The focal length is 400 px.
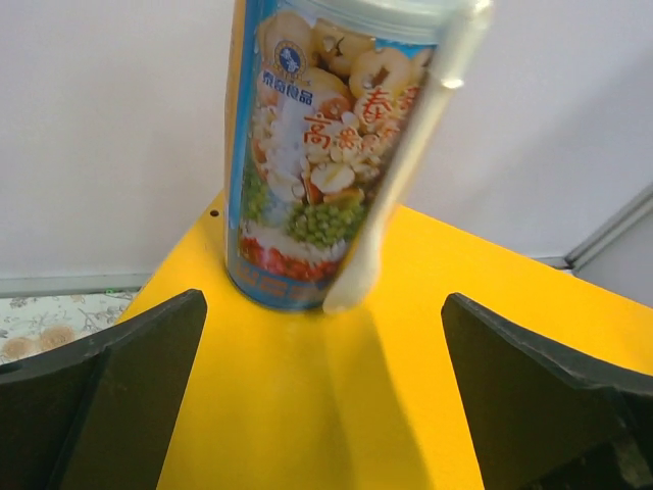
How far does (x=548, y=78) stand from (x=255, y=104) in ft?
1.47

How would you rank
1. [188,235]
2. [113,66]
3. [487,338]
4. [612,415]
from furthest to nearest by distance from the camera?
[113,66] → [188,235] → [487,338] → [612,415]

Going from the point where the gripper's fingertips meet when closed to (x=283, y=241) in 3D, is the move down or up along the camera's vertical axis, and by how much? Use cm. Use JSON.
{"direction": "up", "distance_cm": 2.2}

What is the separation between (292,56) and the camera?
102 millimetres

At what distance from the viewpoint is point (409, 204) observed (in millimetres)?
575

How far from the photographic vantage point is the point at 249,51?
0.362ft

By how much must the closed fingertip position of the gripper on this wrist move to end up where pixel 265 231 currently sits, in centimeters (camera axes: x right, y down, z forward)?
(-2.1, -2.6, 0.6)

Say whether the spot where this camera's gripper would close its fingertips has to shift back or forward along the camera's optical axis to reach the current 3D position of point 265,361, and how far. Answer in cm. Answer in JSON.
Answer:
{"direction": "forward", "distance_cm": 2.6}

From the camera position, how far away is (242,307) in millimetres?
189

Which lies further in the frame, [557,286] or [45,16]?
[45,16]

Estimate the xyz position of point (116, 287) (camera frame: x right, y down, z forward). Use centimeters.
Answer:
(-29.9, 5.2, 55.7)

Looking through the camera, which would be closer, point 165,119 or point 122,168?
point 165,119

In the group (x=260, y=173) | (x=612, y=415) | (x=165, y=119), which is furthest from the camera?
(x=165, y=119)

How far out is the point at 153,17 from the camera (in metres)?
0.32

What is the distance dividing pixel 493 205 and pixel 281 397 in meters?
0.55

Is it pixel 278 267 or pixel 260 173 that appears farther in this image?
pixel 278 267

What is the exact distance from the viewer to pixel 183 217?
50.4 centimetres

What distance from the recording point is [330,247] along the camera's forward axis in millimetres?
156

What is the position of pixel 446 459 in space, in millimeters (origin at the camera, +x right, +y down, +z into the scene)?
(50, 89, 167)

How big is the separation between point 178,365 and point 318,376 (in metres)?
0.07

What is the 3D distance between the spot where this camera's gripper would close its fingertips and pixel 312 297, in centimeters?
3.6

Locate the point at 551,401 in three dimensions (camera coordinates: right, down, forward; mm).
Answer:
(44, 30, 77)

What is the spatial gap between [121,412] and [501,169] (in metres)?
0.57

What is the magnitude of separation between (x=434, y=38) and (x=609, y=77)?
0.50 metres

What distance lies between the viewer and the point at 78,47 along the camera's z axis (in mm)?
321

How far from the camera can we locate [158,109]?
37.9cm

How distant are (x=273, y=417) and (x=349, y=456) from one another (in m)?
0.03
